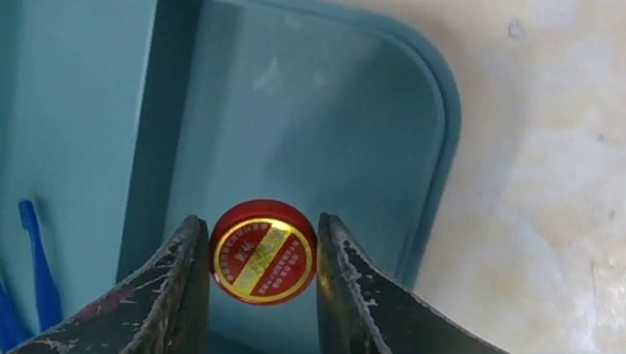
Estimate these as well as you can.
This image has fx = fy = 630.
[request] which one closer to camera, the surface at 56,308 or the surface at 394,238?
[reply] The surface at 394,238
[request] which one closer to camera, the surface at 571,149 or the surface at 121,177?
[reply] The surface at 571,149
[request] What is the distance between the surface at 110,88 and the surface at 571,149, measured point to point?
[reply] Approximately 13.0 cm
[request] Please estimate how far the surface at 394,238 lies from the surface at 257,193.
[reply] Approximately 4.1 cm
[request] What is the depth value of the surface at 257,193?
[reply] Approximately 18.3 cm
[request] how far the surface at 56,308 from the surface at 375,238
[reply] Approximately 11.4 cm
